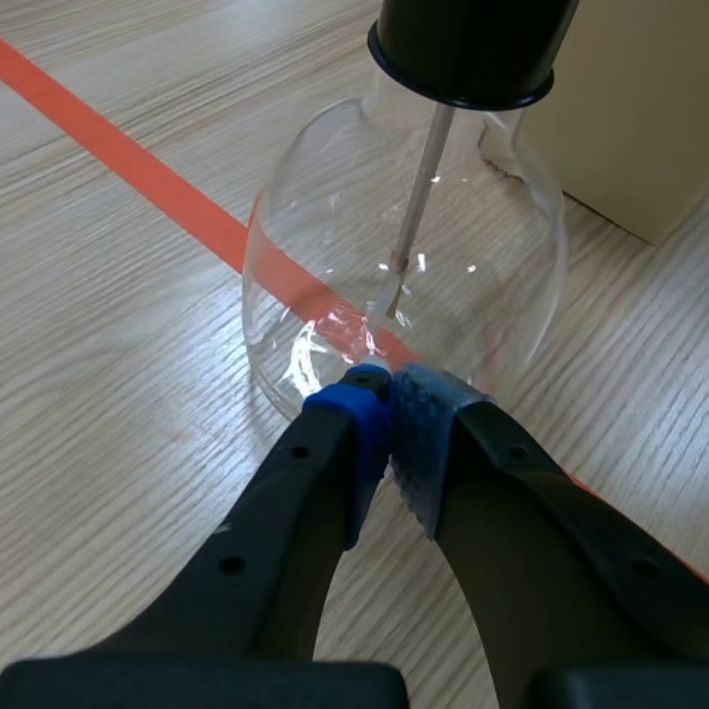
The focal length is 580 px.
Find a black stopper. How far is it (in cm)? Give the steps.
Position in the image: (480, 55)
Endpoints: (374, 55), (554, 55)
Apparent span = 554 - 374 = 180 px
Physical span ≈ 3.5 cm
Depth = focal length × physical span / apparent span = 580 × 3.5 / 180 = 11.3 cm
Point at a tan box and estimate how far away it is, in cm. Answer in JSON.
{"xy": [663, 84], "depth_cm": 22.7}
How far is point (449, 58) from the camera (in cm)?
10.7
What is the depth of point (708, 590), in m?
0.063
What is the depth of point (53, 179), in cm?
25.0
